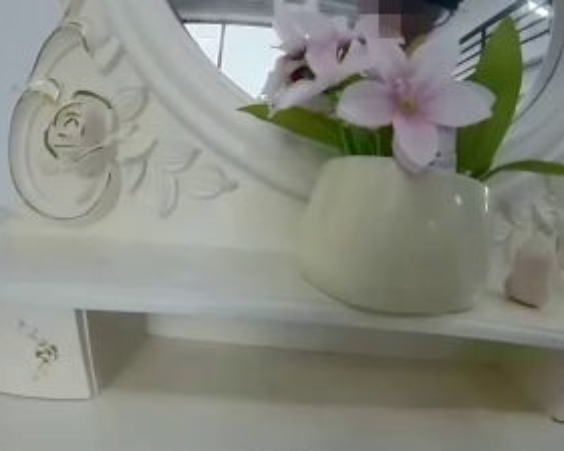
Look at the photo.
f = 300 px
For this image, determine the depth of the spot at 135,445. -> 0.135 m
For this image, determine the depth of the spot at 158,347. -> 0.242 m
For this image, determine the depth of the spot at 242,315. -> 0.148 m
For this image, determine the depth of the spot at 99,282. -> 0.146 m
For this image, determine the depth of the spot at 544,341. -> 0.155 m
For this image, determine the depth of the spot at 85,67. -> 0.239 m
